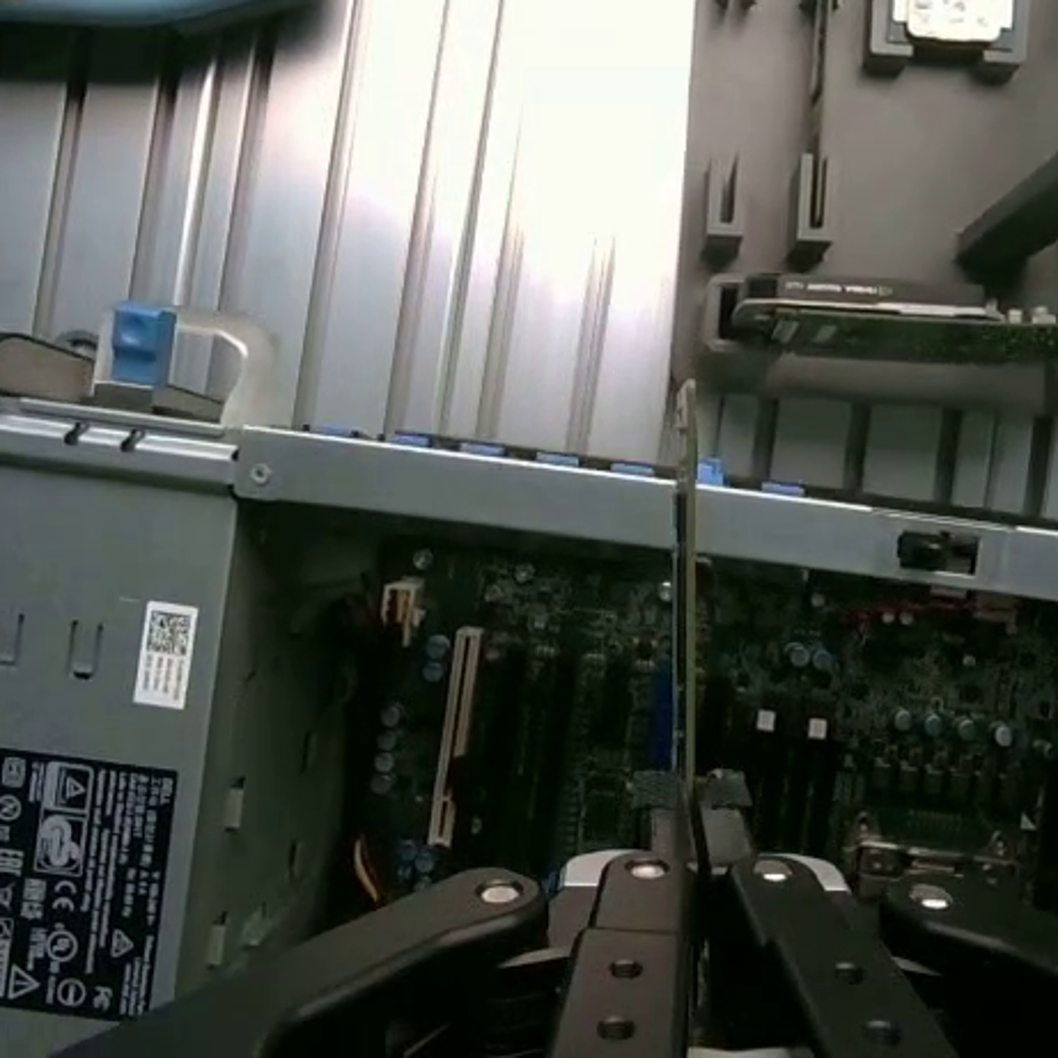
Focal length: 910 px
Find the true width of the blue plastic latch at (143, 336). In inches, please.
0.5 in
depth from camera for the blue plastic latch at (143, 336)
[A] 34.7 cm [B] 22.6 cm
B
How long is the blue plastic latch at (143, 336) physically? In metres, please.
0.020 m
